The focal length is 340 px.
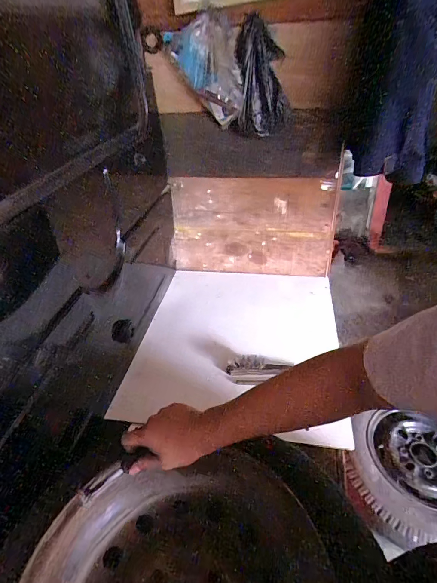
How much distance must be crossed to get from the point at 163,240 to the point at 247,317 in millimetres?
401

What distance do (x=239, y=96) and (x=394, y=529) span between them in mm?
1178

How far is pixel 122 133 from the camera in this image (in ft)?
3.30

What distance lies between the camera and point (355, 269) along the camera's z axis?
2.15m

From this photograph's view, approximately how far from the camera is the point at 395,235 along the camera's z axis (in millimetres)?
2059

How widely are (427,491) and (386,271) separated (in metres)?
1.44

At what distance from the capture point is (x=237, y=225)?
44.53 inches

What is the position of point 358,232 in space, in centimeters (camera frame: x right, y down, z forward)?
(89.6, -37.8, 215.6)

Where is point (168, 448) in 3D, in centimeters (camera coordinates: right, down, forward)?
(-6.8, 21.5, 46.3)

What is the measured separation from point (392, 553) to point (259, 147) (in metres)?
1.18

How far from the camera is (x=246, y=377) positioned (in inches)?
33.67

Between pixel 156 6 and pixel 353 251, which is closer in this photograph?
pixel 156 6

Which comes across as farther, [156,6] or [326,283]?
[326,283]

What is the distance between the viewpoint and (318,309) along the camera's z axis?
115.5cm

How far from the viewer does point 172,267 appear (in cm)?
124.5

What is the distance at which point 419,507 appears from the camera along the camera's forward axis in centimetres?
91.6

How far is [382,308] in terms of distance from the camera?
6.210ft

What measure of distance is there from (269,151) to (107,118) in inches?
19.23

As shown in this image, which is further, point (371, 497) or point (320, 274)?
point (320, 274)

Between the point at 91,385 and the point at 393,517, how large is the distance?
0.86 m

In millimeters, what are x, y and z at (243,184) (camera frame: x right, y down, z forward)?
(78, -327, 1031)

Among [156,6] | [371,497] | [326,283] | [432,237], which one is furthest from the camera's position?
[432,237]

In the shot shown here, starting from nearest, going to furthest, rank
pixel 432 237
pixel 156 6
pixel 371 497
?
pixel 156 6, pixel 371 497, pixel 432 237
